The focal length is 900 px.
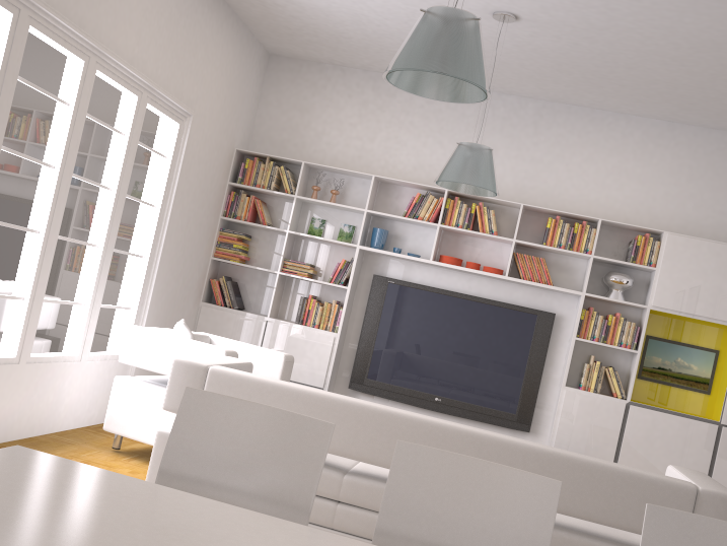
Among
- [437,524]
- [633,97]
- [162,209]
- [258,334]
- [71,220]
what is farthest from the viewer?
[258,334]

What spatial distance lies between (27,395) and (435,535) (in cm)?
384

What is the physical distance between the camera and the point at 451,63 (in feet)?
11.8

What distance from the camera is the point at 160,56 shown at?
642cm

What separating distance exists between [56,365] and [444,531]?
13.2 feet

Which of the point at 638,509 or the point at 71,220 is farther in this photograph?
the point at 71,220

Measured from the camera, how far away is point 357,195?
841cm

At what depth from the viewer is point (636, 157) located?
8.12 metres

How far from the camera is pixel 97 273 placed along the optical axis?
20.2 ft

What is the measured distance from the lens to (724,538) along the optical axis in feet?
8.05

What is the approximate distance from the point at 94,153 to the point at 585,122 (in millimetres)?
4475

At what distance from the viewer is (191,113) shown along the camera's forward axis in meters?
7.07

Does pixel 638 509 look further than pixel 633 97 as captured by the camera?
No

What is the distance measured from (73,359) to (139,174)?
1.45m

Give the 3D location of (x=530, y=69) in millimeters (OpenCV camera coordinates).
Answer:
(1371, -1668, 7456)

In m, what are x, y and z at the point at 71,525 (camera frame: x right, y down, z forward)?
(-0.58, 0.50, 1.77)

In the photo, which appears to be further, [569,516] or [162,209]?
[162,209]

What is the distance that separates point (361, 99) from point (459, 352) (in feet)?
8.41

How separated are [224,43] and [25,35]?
291cm

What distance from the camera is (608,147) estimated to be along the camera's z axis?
8.17 meters

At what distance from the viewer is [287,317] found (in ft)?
27.7

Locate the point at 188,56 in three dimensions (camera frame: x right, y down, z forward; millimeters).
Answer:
(-1348, -1662, 6882)

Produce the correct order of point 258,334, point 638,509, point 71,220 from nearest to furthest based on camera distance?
point 638,509
point 71,220
point 258,334
